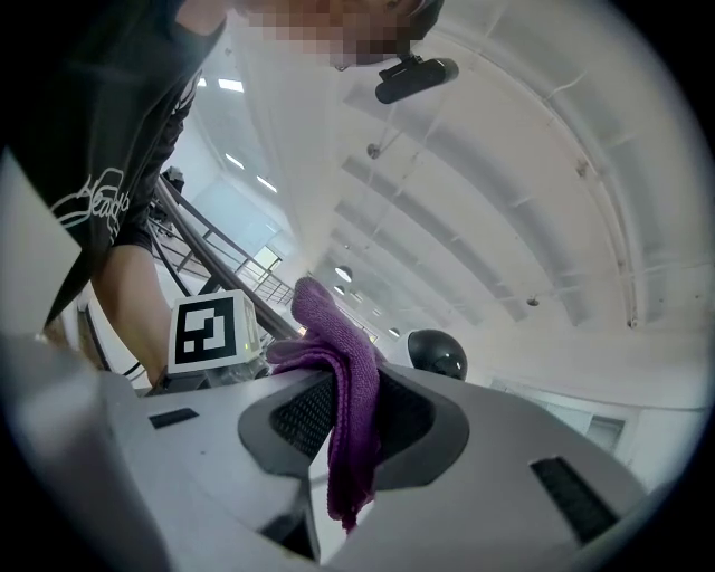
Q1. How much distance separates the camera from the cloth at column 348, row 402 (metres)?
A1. 0.086 m

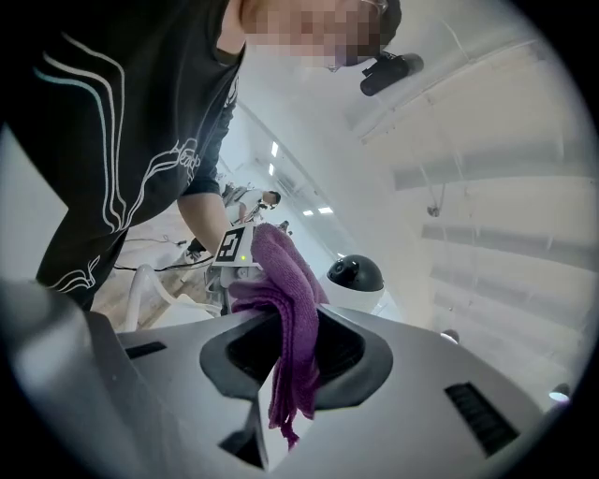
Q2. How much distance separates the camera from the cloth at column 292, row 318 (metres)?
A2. 0.088 m

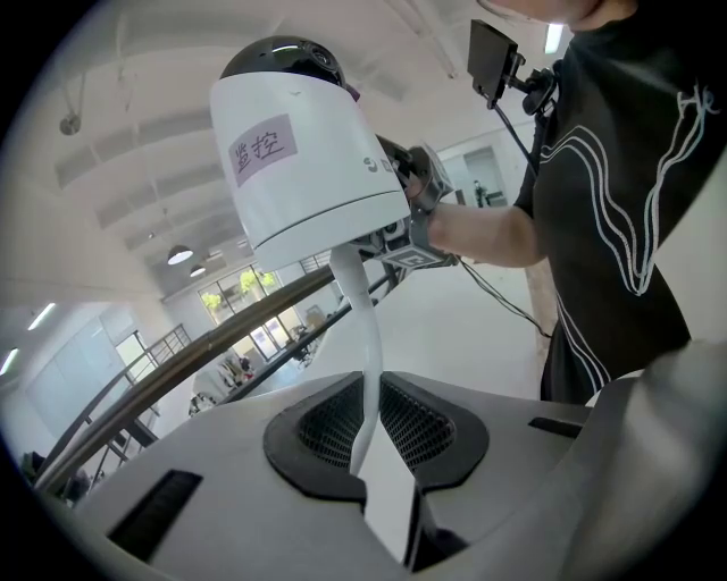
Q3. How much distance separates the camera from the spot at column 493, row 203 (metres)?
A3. 4.155 m

